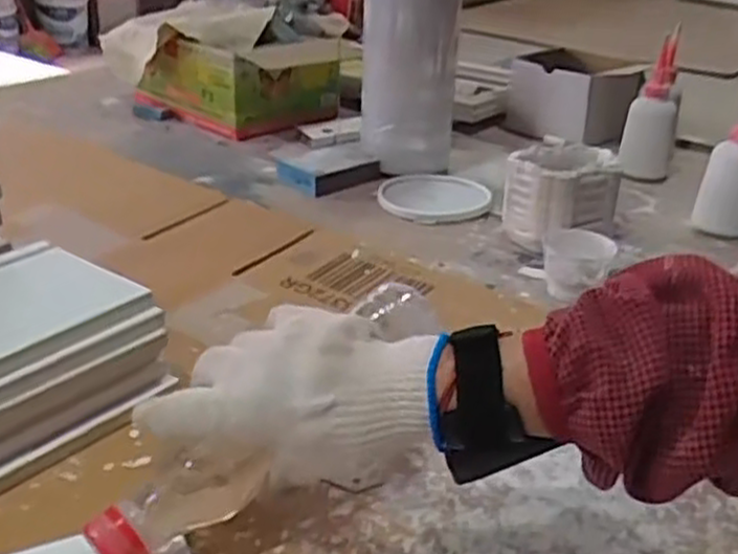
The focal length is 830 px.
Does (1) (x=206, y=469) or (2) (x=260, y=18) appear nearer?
(1) (x=206, y=469)

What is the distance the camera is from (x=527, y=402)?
0.378 metres

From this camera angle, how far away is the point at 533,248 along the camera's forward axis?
0.808 metres

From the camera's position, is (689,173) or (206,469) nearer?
(206,469)

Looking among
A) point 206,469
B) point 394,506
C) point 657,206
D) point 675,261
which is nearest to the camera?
point 675,261

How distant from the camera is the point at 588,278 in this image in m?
0.704

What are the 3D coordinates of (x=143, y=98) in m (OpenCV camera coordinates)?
(-0.307, -0.243, 1.162)

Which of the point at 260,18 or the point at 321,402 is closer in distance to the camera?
the point at 321,402

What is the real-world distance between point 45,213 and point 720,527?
2.027 feet

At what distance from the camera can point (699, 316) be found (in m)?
0.363

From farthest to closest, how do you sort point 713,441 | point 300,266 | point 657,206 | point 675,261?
point 657,206 → point 300,266 → point 675,261 → point 713,441

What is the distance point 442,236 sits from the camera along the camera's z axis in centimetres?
83.8

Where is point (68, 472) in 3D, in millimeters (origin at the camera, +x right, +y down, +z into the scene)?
(-179, 117, 501)

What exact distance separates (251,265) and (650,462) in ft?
1.462

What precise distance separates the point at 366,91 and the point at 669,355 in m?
0.694

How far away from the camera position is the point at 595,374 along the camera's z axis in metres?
0.356

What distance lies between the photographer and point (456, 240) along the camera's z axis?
2.746 feet

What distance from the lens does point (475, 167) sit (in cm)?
107.1

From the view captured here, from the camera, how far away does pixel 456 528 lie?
0.466 meters

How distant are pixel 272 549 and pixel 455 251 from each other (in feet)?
1.404

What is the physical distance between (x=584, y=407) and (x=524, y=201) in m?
0.458

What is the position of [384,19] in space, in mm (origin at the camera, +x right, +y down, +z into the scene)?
(17, -277, 908)

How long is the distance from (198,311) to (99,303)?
0.136m
